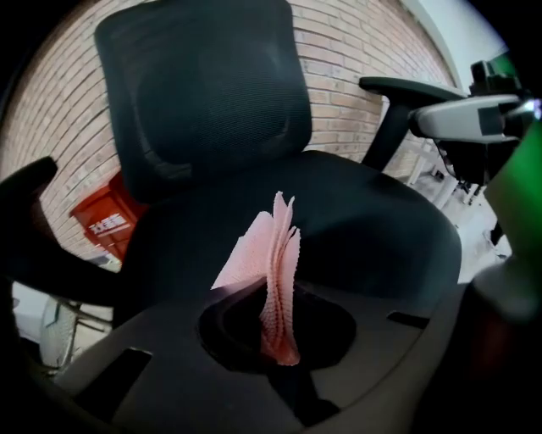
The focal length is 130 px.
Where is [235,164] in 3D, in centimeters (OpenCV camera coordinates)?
(-8.5, -11.9, 29.5)

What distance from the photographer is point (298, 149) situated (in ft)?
1.193

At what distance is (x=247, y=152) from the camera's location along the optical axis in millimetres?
290

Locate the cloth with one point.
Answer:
(275,272)

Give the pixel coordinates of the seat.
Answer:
[373,230]

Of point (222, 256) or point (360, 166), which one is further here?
point (360, 166)

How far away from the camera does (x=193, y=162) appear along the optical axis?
0.237m

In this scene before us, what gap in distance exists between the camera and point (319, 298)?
0.064 m

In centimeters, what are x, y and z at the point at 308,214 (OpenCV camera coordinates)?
(5.4, 0.2, 17.8)

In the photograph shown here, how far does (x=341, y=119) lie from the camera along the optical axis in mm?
486

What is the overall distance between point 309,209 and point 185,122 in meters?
0.280

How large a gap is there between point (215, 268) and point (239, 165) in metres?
0.247

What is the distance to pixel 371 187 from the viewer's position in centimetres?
19.1

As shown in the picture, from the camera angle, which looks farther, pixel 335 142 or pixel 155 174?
pixel 335 142

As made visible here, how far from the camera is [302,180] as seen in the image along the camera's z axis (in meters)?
0.240

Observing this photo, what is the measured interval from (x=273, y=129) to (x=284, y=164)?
0.304 feet

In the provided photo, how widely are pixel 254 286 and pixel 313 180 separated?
215 mm

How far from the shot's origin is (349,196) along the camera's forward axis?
0.189 metres

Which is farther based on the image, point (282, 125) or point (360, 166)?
point (282, 125)
